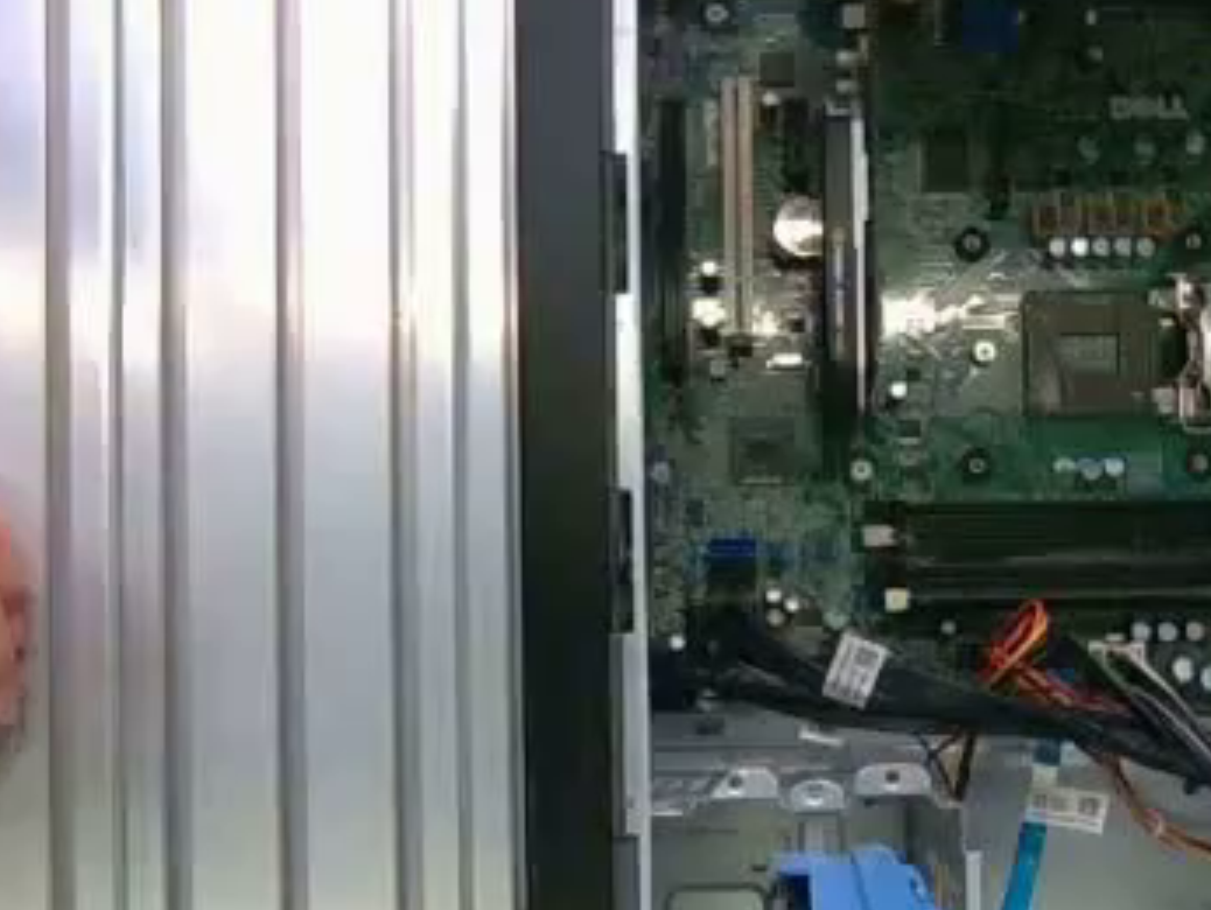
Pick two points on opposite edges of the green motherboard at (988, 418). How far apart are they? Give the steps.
True size: about 20.8 cm
Edge pixels: (977, 643), (1008, 24)
Size in pixels = sqrt((1008 - 977)^2 + (643 - 24)^2) = 620 px
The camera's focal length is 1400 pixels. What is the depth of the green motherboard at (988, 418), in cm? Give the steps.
Distance from the camera = focal length * true size / size in pixels = 1400 * 20.8 / 620 = 47.0 cm
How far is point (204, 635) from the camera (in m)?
0.478
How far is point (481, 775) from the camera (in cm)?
48.1
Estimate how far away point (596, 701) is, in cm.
30.4
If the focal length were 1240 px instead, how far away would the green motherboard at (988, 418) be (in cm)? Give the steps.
Distance from the camera = focal length * true size / size in pixels = 1240 * 20.8 / 620 = 41.6 cm
